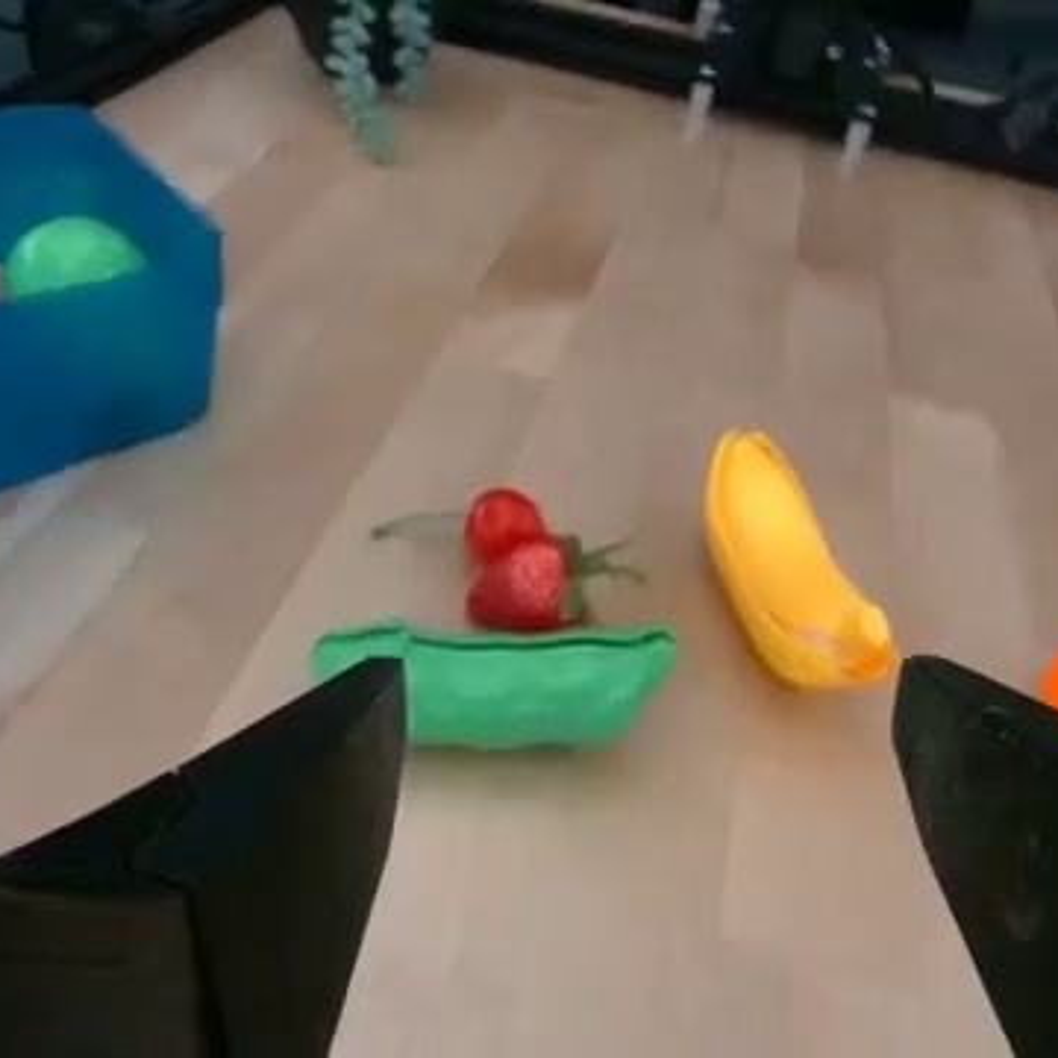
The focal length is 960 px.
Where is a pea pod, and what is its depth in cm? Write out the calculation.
Position in the image: (506, 692)
Edge pixels: (494, 748), (495, 633)
Size in the image = sqrt((495 - 494)^2 + (748 - 633)^2) = 115 px
Physical size ≈ 2.9 cm
Depth = focal length * physical size / size in the image = 960 * 2.9 / 115 = 24.2 cm
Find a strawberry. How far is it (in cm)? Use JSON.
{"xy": [524, 598], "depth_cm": 26.6}
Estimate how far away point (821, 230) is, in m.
0.520
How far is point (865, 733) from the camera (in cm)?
27.5
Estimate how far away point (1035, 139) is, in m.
0.614
